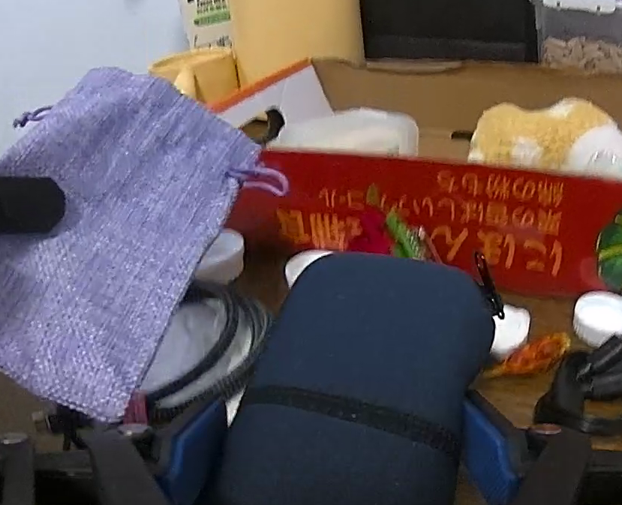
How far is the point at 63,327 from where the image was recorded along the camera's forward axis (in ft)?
0.598

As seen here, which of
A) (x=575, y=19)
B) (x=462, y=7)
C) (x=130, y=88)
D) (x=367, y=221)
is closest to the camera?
(x=130, y=88)

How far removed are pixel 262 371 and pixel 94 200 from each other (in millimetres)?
105

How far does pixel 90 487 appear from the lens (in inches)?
3.31

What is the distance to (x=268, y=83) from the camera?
43.7 centimetres

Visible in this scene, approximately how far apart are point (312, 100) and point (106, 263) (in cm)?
33.4

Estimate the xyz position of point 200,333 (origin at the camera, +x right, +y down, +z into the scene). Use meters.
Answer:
(-0.049, 0.035, 0.240)

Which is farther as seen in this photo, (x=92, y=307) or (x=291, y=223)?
(x=291, y=223)

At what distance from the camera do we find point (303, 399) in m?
0.127

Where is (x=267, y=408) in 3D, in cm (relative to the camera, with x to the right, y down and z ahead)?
(-1.0, 3.6, 12.7)

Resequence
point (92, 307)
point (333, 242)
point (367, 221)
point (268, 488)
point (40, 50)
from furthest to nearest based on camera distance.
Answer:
point (40, 50), point (333, 242), point (367, 221), point (92, 307), point (268, 488)

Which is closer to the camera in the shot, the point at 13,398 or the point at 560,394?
the point at 560,394

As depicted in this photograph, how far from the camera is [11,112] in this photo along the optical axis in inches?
49.27

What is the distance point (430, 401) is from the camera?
12.6 cm

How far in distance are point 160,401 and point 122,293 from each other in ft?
0.158

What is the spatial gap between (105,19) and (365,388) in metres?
1.050

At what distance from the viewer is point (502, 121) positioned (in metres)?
0.354

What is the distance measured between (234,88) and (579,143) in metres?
0.384

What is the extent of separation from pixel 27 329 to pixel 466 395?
14.5cm

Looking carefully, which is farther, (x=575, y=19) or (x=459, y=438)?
(x=575, y=19)

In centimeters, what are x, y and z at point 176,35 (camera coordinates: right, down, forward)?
(-23.8, -37.9, 90.7)

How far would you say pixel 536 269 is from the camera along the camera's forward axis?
25.7 centimetres

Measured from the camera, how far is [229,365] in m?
0.226
